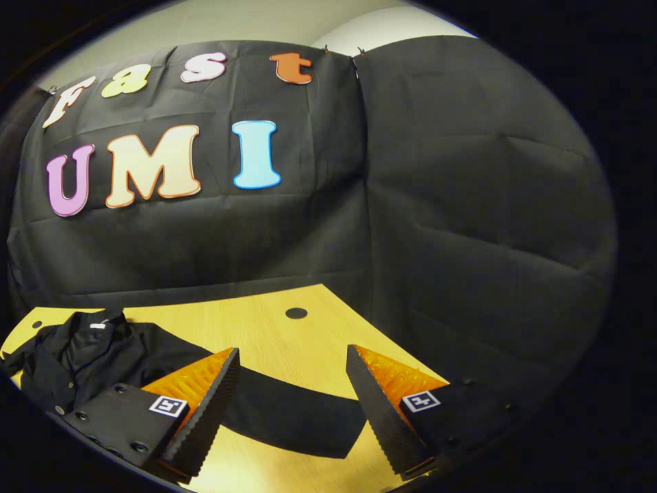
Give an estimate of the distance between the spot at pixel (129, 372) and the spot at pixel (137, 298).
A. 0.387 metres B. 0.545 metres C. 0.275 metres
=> B. 0.545 metres
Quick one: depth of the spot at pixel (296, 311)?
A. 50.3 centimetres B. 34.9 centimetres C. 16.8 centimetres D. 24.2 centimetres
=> A. 50.3 centimetres
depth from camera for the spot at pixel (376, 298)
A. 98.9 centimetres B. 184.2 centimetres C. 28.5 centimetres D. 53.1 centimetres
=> A. 98.9 centimetres
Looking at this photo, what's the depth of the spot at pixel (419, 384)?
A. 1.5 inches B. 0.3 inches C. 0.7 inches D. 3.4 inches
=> D. 3.4 inches
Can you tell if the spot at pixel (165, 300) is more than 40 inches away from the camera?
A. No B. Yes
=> A. No
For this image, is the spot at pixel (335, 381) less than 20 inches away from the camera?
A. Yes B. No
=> A. Yes
